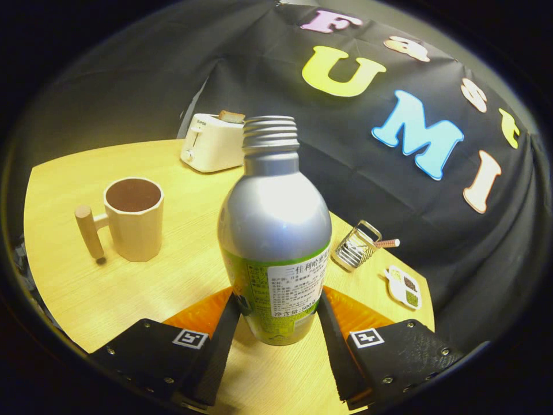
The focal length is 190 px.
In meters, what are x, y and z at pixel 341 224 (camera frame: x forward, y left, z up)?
(0.544, -0.197, -0.058)

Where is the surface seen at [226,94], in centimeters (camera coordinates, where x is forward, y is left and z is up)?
(77.6, 25.7, 66.3)

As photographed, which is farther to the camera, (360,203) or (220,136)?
(360,203)

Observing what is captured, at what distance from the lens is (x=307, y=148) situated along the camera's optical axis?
2.226ft

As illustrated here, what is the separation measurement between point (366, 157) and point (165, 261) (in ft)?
2.18

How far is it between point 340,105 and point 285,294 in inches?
28.62

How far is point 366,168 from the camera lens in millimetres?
597

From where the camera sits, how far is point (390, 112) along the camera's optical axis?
1.627 feet

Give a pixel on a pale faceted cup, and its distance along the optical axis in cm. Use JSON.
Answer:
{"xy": [132, 219], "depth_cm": 16.8}

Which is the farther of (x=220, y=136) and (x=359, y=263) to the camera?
(x=220, y=136)

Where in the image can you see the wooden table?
(78, 289)

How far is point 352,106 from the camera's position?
0.56 m

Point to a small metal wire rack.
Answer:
(356, 245)

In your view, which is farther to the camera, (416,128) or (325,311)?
(416,128)

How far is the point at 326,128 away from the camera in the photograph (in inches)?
24.65

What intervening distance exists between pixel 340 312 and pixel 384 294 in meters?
0.34

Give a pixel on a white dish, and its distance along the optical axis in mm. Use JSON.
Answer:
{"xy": [404, 286], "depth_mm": 361}

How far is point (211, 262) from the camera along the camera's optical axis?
272 millimetres

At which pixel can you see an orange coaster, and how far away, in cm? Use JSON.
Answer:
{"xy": [194, 316], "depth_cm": 8.8}

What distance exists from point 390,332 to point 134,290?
277 mm

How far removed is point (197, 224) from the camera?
0.34 meters

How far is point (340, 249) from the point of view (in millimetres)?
377

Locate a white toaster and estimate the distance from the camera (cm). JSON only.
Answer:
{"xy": [211, 142], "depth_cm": 44.6}
